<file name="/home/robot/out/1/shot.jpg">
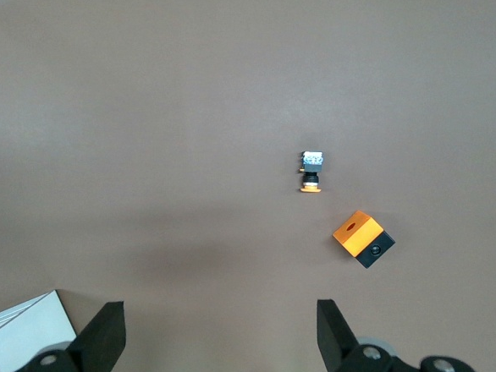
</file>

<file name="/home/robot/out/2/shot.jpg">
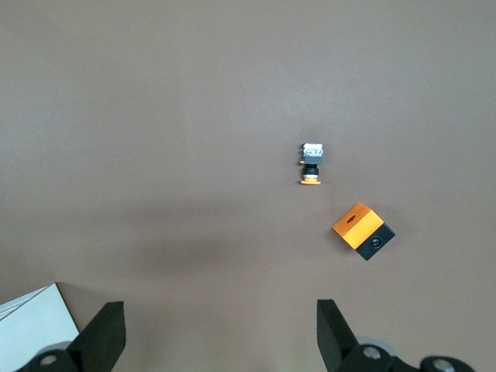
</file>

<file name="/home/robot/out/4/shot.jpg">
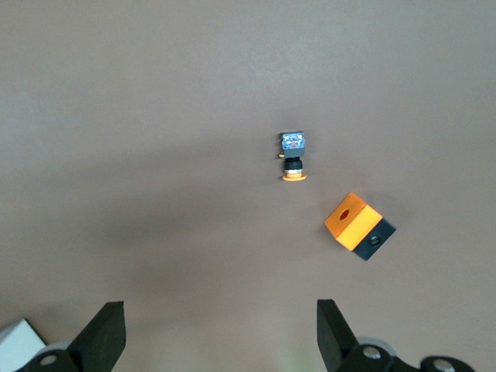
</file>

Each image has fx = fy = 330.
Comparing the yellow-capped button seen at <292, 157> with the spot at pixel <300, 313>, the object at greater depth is the spot at pixel <300, 313>.
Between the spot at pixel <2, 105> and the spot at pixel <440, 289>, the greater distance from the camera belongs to the spot at pixel <440, 289>.
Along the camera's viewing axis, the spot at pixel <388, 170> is 22.0 inches out.
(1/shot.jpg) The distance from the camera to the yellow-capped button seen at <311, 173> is 24.5 inches.
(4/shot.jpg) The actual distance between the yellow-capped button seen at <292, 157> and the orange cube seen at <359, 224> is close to 5.8 inches.
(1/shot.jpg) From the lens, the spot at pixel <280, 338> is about 27.1 inches away.
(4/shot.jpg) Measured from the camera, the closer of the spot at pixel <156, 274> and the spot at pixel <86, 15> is the spot at pixel <86, 15>.
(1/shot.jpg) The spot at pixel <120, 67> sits 24.7 inches from the camera.
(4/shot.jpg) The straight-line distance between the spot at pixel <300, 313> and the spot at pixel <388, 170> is 12.3 inches.
